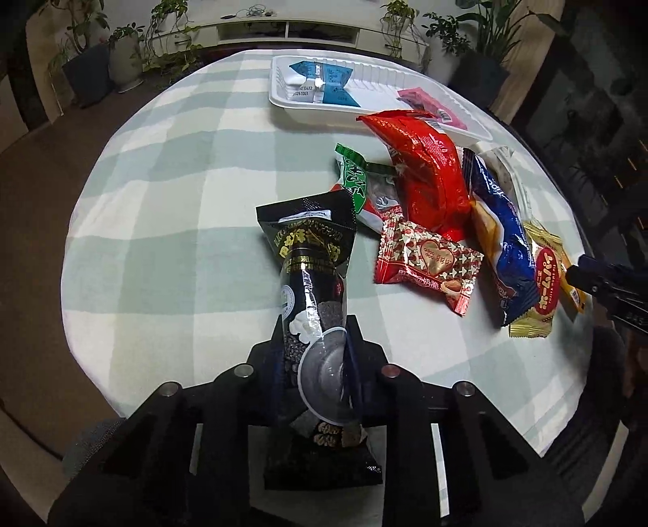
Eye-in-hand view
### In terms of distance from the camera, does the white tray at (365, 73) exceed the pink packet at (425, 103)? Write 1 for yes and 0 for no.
1

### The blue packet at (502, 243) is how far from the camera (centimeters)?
13.1

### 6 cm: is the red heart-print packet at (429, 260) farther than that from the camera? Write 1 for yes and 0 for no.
1

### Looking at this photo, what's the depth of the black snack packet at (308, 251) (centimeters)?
11.4

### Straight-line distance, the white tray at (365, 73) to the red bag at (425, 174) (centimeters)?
28.1

